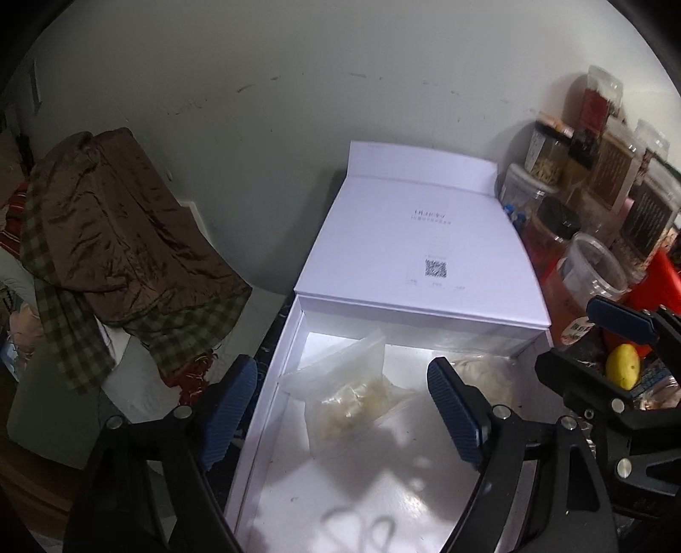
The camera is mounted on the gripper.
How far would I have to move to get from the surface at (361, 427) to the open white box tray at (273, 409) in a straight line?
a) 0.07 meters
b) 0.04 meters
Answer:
a) 0.07 meters
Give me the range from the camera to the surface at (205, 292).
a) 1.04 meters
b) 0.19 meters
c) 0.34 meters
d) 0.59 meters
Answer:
d) 0.59 meters
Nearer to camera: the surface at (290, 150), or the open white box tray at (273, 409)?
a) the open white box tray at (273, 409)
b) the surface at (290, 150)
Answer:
a) the open white box tray at (273, 409)
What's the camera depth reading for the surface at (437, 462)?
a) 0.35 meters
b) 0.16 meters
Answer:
b) 0.16 meters
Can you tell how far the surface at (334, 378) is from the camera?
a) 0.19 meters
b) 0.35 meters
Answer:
a) 0.19 meters
